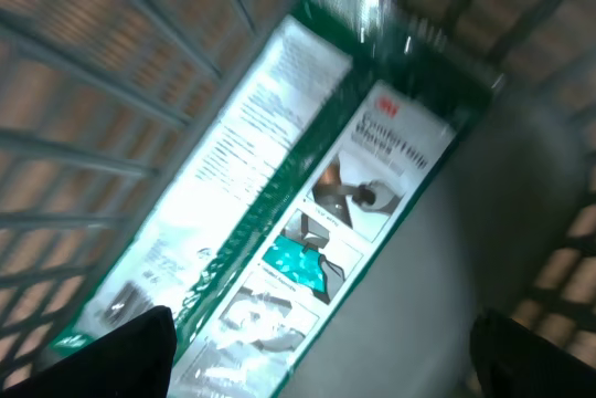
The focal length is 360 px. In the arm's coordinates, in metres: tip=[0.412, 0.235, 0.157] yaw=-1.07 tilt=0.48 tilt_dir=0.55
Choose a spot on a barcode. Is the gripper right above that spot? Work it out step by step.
Barcode: at (132, 303)
Going straight down, the gripper lands at: (323, 259)
Error right in the image: about -0.117 m
Error up in the image: about -0.029 m
Image right, in the arm's axes = (cos(yaw), sin(yaw)) = (cos(-1.07), sin(-1.07)) = (0.480, -0.877)
Image up, in the arm's axes = (-sin(yaw), cos(yaw)) = (0.877, 0.480)
Move = error right * image right + error up * image up = -0.117 * (0.480, -0.877) + (-0.029) * (0.877, 0.480) = (-0.082, 0.089) m
New position = tip + move = (0.412, 0.235) + (-0.082, 0.089) = (0.330, 0.324) m
Distance to move = sqrt((-0.082)^2 + 0.089^2) = 0.121 m
Lined up (within 0.02 m)? 0.121 >= 0.02, so no
